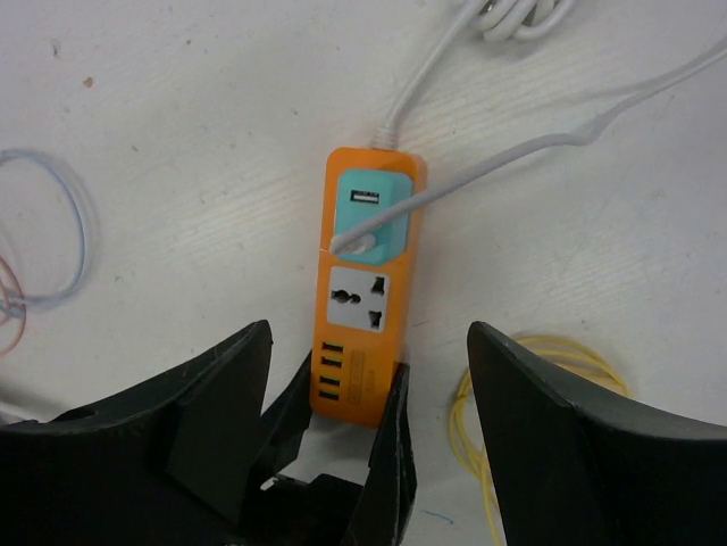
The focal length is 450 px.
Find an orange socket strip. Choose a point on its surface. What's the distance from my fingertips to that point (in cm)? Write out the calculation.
Where the fingertips would meet: at (368, 334), depth ≈ 14.9 cm
Orange socket strip: at (354, 363), depth ≈ 25.7 cm
Ahead = object depth − fingertip depth = 25.7 − 14.9 = 10.8 cm
Right of the fingertips ≈ -0.9 cm
Down from the fingertips ≈ 3.0 cm
Total distance = √(ahead² + right² + down²) = √(10.8² + (-0.9)² + 3.0²) = 11.2 cm
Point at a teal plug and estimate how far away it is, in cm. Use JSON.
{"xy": [367, 192], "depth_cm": 20.7}
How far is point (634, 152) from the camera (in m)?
0.238
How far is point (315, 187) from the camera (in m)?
0.267
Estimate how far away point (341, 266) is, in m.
0.243
